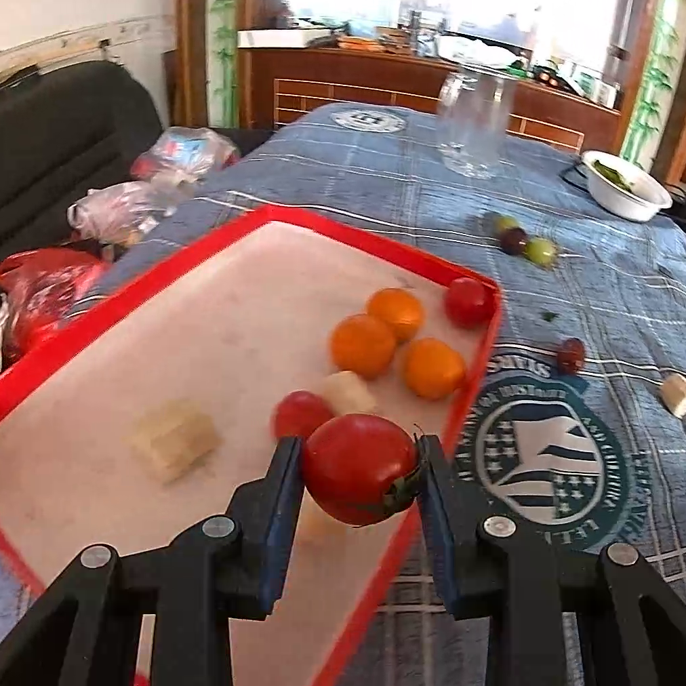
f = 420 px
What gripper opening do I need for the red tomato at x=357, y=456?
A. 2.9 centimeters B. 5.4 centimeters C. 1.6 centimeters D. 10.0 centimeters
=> A
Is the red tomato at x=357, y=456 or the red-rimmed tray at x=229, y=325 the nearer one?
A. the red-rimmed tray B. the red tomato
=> B
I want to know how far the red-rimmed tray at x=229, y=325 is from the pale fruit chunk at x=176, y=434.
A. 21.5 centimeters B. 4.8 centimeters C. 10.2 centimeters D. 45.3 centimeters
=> C
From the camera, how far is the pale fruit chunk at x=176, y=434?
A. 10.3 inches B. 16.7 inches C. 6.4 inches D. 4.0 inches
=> C
